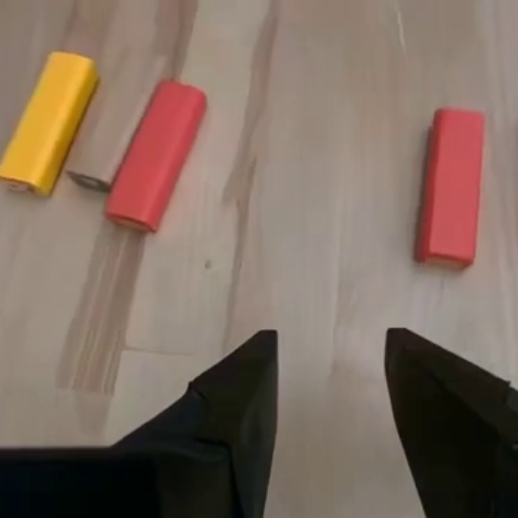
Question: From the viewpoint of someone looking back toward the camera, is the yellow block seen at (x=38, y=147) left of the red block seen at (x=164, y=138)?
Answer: no

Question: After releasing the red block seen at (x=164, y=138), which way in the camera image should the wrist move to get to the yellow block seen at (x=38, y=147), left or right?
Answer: left

